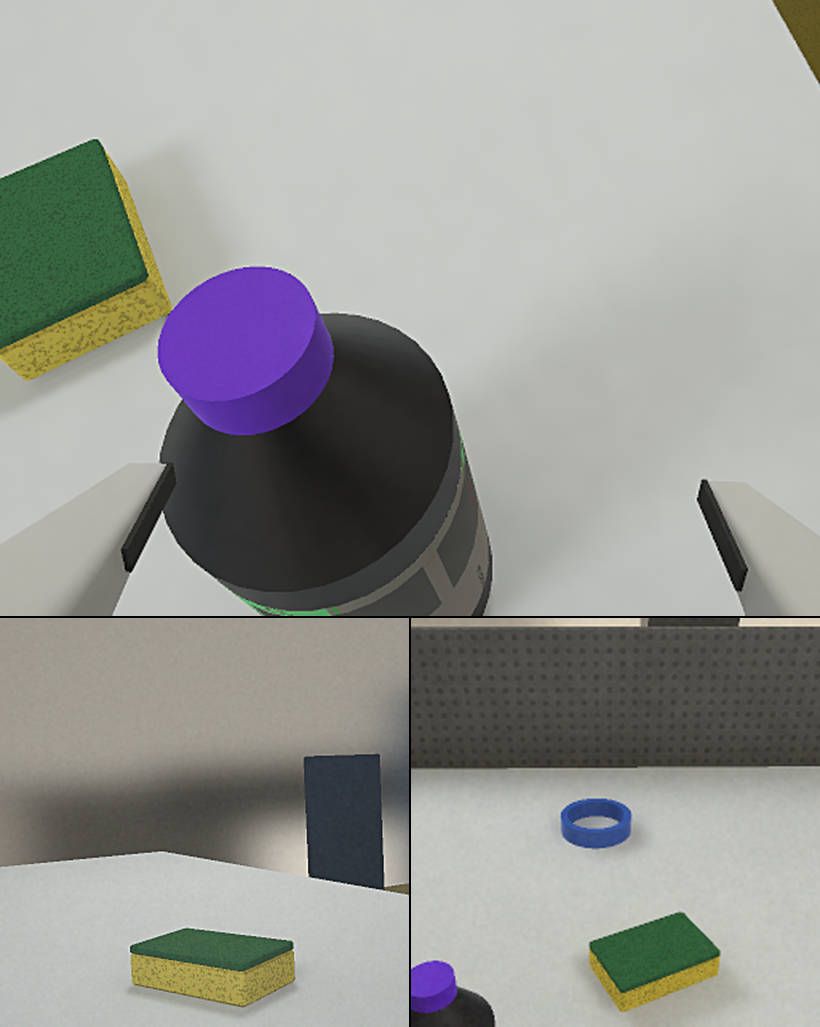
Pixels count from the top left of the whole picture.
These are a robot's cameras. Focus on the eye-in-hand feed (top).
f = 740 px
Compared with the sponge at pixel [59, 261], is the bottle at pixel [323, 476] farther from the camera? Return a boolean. false
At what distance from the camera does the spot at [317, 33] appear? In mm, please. approximately 451 millimeters
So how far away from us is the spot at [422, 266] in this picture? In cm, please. approximately 32.8 centimeters
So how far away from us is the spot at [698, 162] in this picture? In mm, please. approximately 335 millimeters
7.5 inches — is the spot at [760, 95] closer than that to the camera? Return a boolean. false
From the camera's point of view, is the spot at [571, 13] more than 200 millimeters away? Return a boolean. true
